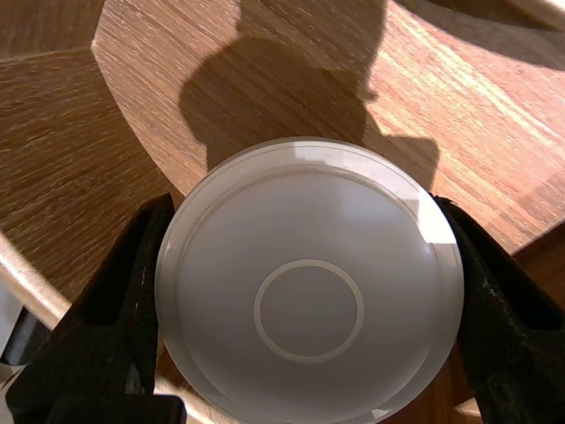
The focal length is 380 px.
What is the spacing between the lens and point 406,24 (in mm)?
166

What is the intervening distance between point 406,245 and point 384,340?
21mm

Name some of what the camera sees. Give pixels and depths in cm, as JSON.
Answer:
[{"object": "open drawer", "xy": [253, 76], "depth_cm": 19.1}, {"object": "white round puck", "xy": [309, 294], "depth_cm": 8.3}]

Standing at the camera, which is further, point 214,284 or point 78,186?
point 78,186

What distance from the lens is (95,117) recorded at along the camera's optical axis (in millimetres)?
201

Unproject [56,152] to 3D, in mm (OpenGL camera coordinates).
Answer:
(-108, 28, -173)

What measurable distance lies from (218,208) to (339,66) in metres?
0.125

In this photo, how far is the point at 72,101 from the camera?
0.188 m

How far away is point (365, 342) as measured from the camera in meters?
0.085

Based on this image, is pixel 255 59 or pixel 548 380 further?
pixel 255 59

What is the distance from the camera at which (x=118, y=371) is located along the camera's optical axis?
6.1 cm

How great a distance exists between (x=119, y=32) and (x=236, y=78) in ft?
0.227

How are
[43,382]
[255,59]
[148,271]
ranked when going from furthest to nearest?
1. [255,59]
2. [148,271]
3. [43,382]

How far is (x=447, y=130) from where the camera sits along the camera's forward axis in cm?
18.3

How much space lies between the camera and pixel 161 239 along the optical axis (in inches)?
3.58

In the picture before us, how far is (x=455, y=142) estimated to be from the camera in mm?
184

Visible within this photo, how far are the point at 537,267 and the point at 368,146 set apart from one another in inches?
3.91

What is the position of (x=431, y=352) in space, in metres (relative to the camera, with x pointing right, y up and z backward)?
(0.032, -0.031, -0.086)
